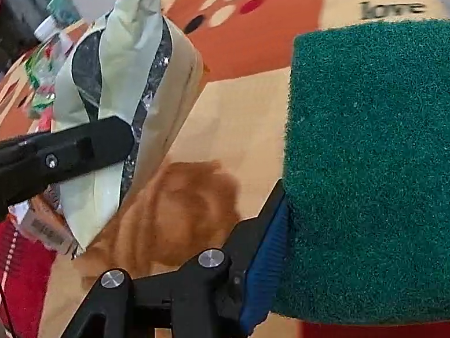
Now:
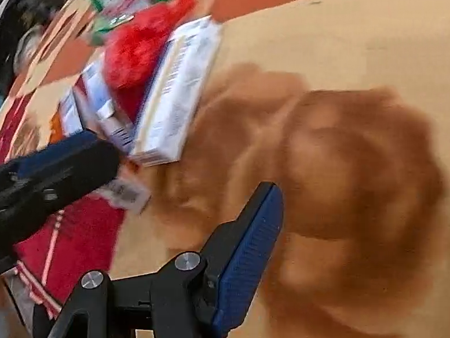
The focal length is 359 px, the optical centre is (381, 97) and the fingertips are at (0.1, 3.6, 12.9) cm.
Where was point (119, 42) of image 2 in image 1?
[49, 117]
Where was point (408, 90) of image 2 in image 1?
[229, 162]
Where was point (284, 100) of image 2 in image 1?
[156, 169]
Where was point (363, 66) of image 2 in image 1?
[207, 143]
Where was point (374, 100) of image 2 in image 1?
[208, 170]
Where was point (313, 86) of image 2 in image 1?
[175, 158]
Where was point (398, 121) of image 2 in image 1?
[219, 185]
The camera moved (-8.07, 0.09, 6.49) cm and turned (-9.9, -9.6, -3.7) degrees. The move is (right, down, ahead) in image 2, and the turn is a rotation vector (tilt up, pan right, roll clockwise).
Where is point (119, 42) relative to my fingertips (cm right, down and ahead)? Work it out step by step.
Same point in image 1: (49, 117)
Lens distortion: too large to triangulate
Depth ≈ 23.8 cm
Right of the camera ≈ -22.0 cm
Down from the camera ≈ -4.7 cm
From the fingertips = (right, down, depth) - fingertips = (-22.0, -4.7, 23.8) - (0.1, 3.6, 12.9) = (-22.1, -8.3, 10.9) cm
Between the fingers? no
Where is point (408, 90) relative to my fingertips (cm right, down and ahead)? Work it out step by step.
Same point in image 1: (229, 162)
Lens distortion: too large to triangulate
Depth ≈ 18.4 cm
Right of the camera = (x - centre x) · depth / focal length = (408 - 381) · 18.4 / 359 = 1.4 cm
Down from the camera = (y - centre y) · depth / focal length = (90 - 97) · 18.4 / 359 = -0.4 cm
From the fingertips = (right, down, depth) - fingertips = (1.4, -0.4, 18.4) - (0.1, 3.6, 12.9) = (1.3, -4.0, 5.5) cm
Between the fingers? no
